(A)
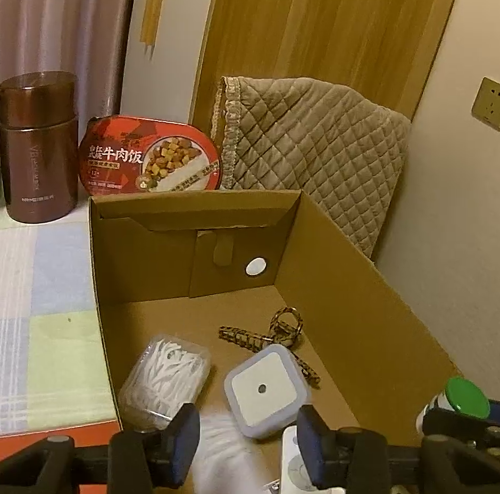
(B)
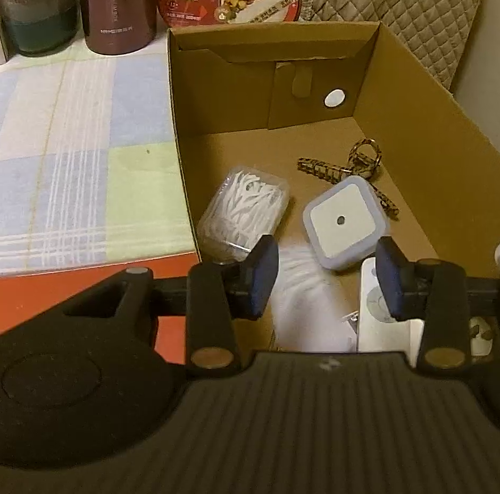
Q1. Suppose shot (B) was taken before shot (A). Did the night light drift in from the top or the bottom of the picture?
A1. the top

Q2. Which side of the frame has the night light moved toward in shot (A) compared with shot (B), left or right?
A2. left

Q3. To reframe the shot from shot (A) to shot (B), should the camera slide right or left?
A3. left

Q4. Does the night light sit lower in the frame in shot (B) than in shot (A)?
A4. no

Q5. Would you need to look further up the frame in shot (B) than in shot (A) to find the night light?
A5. yes

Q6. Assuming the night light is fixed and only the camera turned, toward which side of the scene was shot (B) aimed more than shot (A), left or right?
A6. left

